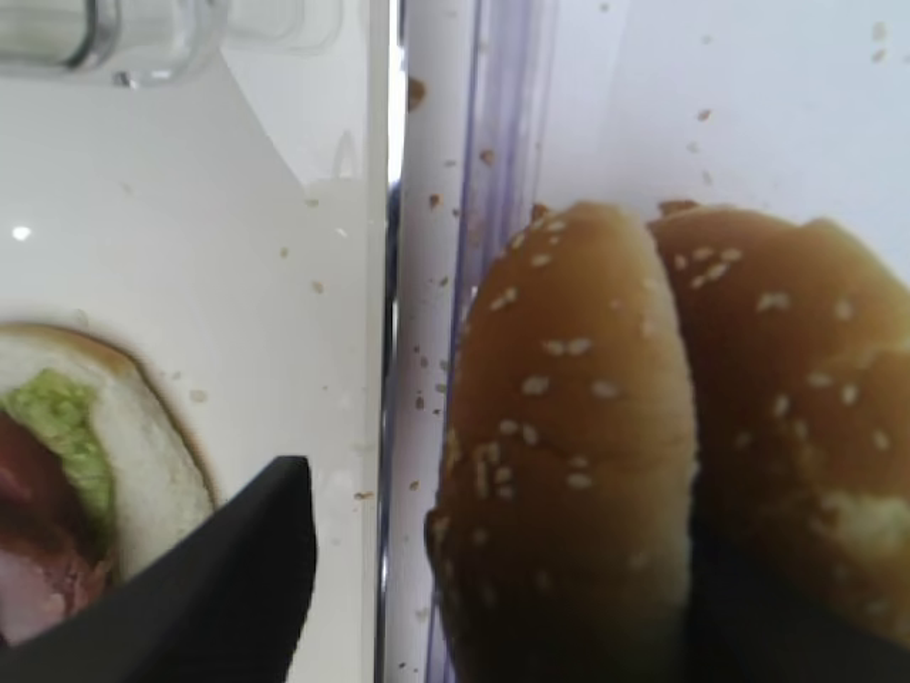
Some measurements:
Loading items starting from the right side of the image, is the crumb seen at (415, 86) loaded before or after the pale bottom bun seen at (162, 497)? Before
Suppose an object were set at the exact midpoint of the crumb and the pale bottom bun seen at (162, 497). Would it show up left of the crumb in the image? Yes
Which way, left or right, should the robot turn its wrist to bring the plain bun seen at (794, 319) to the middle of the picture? Right
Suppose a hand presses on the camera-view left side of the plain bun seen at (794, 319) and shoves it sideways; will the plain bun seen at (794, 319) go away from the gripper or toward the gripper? Away from the gripper
